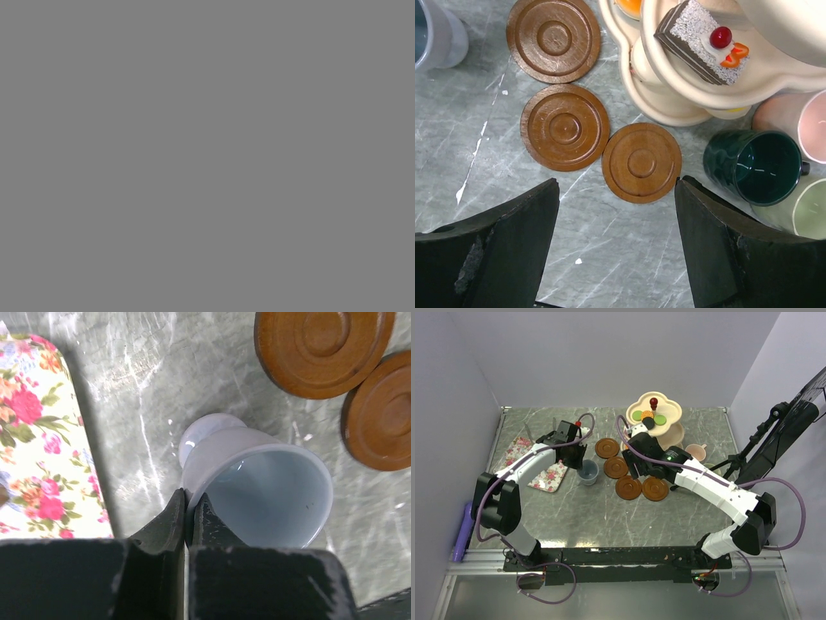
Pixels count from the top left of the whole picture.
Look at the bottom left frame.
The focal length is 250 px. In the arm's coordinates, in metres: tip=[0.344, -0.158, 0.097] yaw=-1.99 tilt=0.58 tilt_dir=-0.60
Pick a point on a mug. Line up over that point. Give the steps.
Mug: pixel (257, 485)
Spot straight below the gripper: (188, 463)
Error right in the image ≈ 0.049 m
Error up in the image ≈ -0.008 m
Image right, in the arm's axes = (cos(yaw), sin(yaw)) = (cos(-1.99), sin(-1.99)) = (-0.407, -0.913)
Image up, in the arm's axes = (-sin(yaw), cos(yaw)) = (0.913, -0.407)
Move = error right · image right + error up · image up = 0.049 · (-0.407, -0.913) + (-0.008) · (0.913, -0.407) = (-0.027, -0.041) m
Target = tip + move = (0.344, -0.158) + (-0.027, -0.041) = (0.317, -0.199) m
Distance to move = √((-0.027)² + (-0.041)²) = 0.049 m
Lined up to begin with (within 0.02 m)? 0.049 ≥ 0.02, so no
